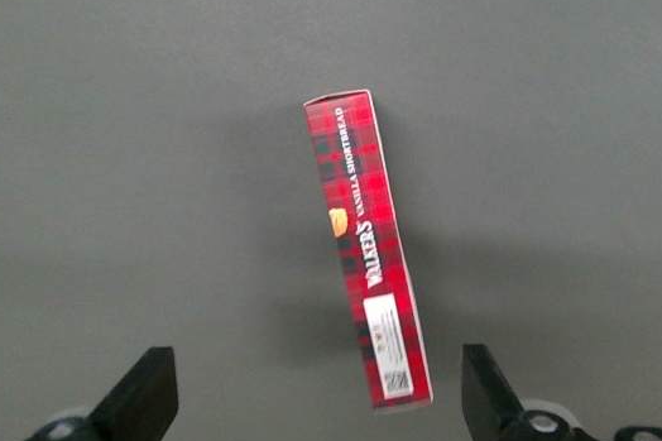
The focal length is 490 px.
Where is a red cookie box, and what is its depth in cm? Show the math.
Pixel: (367, 250)
Edge pixels: (335, 93), (404, 404)
Apparent size = √((404 − 335)² + (404 − 93)²) = 319 px
Physical size ≈ 21.2 cm
Distance = focal length × physical size / apparent size = 490 × 21.2 / 319 = 32.6 cm
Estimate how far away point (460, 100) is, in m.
0.392
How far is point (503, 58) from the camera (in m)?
0.386
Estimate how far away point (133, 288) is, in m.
0.423
